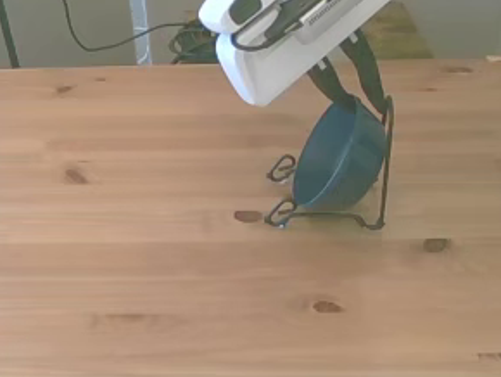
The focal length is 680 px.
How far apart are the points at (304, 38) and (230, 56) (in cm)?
7.8
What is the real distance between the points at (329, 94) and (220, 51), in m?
0.123
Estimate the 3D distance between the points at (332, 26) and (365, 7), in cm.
3.9
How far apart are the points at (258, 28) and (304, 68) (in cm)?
7.1
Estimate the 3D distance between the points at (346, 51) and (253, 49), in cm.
10.4
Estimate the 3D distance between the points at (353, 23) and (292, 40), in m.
0.065
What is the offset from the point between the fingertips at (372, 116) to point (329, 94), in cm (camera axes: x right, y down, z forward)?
-5.0, -2.2, -3.2
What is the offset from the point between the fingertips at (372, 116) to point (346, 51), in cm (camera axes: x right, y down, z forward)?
-3.3, -6.5, -3.2
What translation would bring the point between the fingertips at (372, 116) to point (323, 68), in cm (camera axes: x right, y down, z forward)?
-5.7, -4.7, -4.3
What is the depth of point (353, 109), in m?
0.681
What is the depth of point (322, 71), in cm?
66.0
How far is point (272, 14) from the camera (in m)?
0.611
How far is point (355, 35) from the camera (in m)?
0.664
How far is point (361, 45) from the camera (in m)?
0.669
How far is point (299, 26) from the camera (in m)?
0.635
